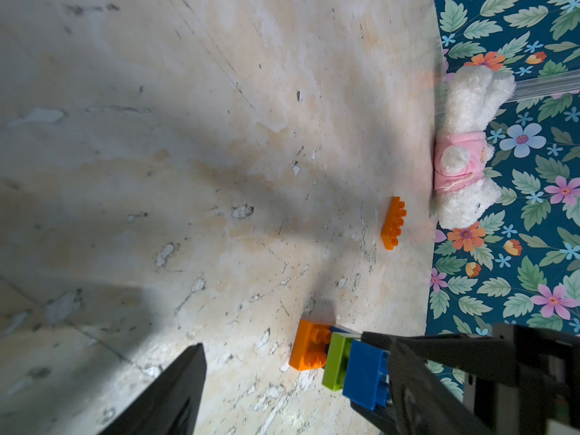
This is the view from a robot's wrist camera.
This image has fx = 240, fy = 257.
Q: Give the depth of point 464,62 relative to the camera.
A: 23.4 in
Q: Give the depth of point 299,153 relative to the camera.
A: 6.7 in
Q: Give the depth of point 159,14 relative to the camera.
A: 3.9 in
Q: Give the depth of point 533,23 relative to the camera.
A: 19.0 in
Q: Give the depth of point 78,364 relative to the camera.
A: 3.4 in
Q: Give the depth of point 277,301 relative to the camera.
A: 6.4 in
